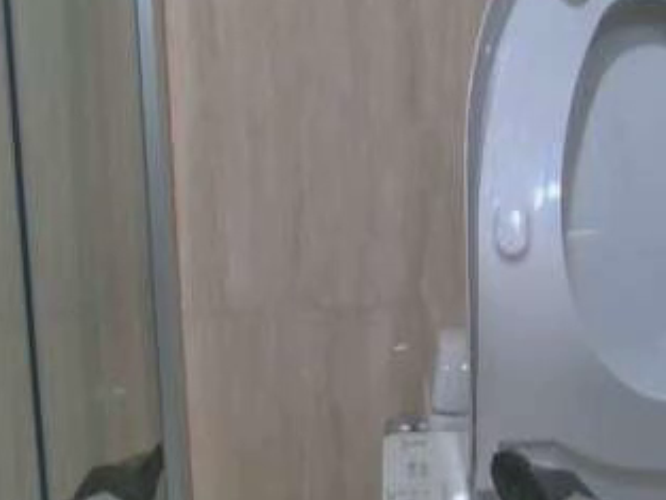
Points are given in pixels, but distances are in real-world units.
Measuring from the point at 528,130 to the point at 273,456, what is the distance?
56.3 cm

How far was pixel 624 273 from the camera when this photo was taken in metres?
0.726

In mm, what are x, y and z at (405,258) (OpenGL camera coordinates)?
(103, -10, -1024)

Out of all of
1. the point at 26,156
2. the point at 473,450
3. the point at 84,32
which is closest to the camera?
the point at 26,156

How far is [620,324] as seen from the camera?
2.372 feet

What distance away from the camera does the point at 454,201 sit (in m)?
1.002

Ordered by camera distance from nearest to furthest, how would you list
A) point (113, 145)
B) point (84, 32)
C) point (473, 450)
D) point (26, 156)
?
point (26, 156) < point (473, 450) < point (84, 32) < point (113, 145)

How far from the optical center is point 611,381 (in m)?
0.659

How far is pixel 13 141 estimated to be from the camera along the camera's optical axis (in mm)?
601

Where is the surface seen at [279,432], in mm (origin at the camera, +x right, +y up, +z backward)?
(-84, -210, -1053)

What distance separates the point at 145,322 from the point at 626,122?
0.692 meters

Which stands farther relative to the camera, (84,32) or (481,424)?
(84,32)

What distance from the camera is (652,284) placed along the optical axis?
722 millimetres

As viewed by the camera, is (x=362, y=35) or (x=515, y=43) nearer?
(x=515, y=43)

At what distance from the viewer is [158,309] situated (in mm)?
1036

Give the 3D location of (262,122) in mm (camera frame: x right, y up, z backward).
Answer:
(-107, 141, -1021)

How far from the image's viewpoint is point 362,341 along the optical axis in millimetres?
1036

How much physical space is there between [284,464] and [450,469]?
35.8 cm

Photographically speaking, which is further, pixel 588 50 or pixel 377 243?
pixel 377 243

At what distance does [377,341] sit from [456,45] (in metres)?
0.342

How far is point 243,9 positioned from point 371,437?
0.514 metres

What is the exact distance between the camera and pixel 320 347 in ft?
3.412

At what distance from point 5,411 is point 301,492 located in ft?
1.729
